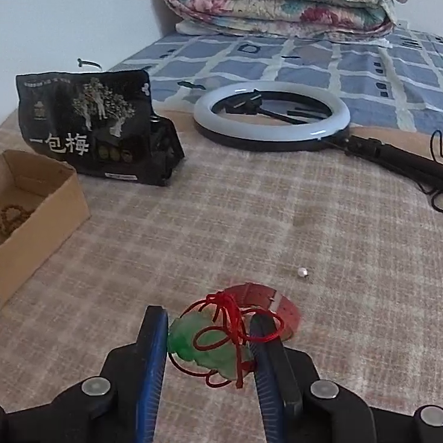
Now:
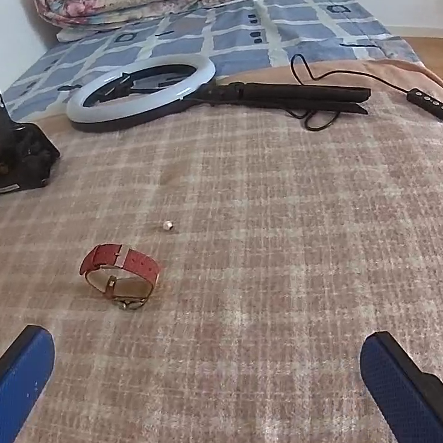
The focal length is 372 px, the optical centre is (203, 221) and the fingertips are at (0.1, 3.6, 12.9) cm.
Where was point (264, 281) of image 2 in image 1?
[387, 353]
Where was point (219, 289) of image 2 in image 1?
[346, 351]
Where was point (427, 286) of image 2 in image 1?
out of view
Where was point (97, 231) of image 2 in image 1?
[226, 257]
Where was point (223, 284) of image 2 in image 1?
[350, 347]
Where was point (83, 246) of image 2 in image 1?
[209, 269]
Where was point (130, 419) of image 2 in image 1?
out of view
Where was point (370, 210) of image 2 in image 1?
out of view
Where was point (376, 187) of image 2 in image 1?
out of view
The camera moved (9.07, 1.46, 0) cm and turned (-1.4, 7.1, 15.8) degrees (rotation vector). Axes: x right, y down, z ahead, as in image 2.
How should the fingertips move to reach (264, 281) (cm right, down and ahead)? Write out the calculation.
Same point in image 1: (387, 353)
Lens distortion: too large to triangulate
Estimated depth ≈ 28.0 cm
Right of the camera = (x − centre x) × depth / focal length = (264 − 203) × 28.0 / 372 = 4.6 cm
Down from the camera = (y − centre y) × depth / focal length = (281 − 221) × 28.0 / 372 = 4.5 cm
From the fingertips = (right, down, depth) − fingertips = (4.6, 4.5, 28.0) − (0.1, 3.6, 12.9) = (4.5, 0.9, 15.1) cm
Is that point where the fingertips would close? no
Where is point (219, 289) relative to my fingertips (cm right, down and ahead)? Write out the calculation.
Same point in image 1: (346, 351)
Lens distortion: too large to triangulate
Estimated depth ≈ 28.4 cm
Right of the camera = (x − centre x) × depth / focal length = (219 − 203) × 28.4 / 372 = 1.2 cm
Down from the camera = (y − centre y) × depth / focal length = (289 − 221) × 28.4 / 372 = 5.2 cm
From the fingertips = (right, down, depth) − fingertips = (1.2, 5.2, 28.4) − (0.1, 3.6, 12.9) = (1.1, 1.6, 15.5) cm
Is that point where the fingertips would close? no
